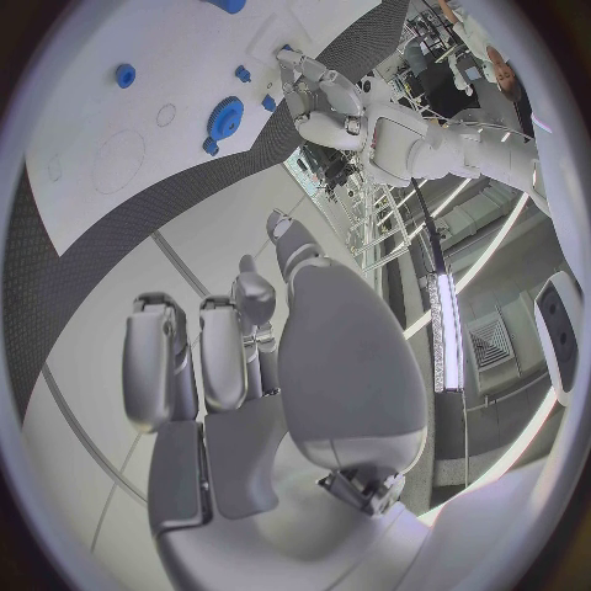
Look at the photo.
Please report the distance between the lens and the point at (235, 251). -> 98.5 cm
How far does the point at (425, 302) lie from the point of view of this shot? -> 217.8 cm
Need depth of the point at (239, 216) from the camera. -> 102.1 cm
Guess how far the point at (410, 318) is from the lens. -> 231.5 cm
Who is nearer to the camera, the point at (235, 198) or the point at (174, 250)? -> The point at (174, 250)
